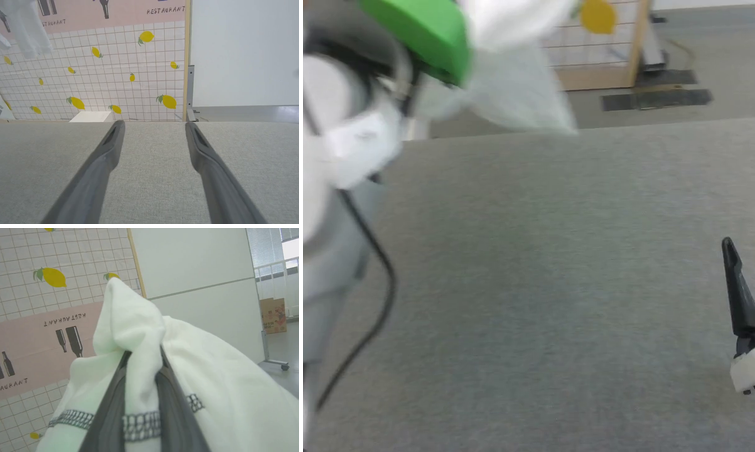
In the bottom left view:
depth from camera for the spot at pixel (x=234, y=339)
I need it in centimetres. The camera is 128.5 cm from the spot at pixel (x=234, y=339).
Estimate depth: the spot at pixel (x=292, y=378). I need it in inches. Estimated at 45.9 in.
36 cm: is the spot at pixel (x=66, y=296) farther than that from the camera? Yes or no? yes
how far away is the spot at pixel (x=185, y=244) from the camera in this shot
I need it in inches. The spot at pixel (x=185, y=244) sits about 30.4 in away.
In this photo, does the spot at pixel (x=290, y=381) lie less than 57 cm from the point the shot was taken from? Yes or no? no
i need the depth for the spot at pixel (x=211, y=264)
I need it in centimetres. Somewhere near 85.8 cm.
